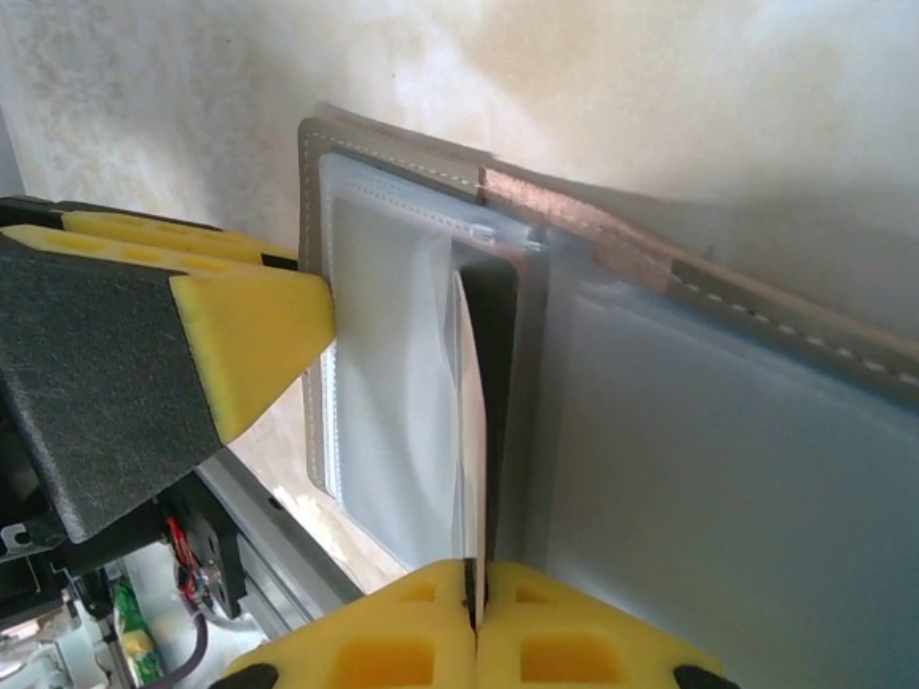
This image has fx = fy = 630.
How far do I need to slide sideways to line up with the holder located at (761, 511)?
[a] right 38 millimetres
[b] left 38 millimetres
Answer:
[a] right 38 millimetres
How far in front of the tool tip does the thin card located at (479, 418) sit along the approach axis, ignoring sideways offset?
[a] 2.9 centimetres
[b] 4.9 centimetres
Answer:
[a] 2.9 centimetres
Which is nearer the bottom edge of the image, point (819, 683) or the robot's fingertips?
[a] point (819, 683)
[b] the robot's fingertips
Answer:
[a] point (819, 683)
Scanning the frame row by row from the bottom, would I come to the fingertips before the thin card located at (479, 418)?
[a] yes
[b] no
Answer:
[a] yes
